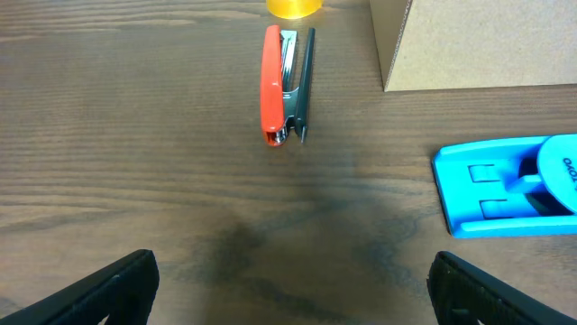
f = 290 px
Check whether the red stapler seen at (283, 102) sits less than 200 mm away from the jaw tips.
Yes.

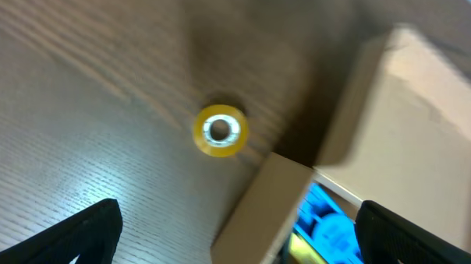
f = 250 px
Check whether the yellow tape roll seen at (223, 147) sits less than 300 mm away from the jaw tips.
Yes.

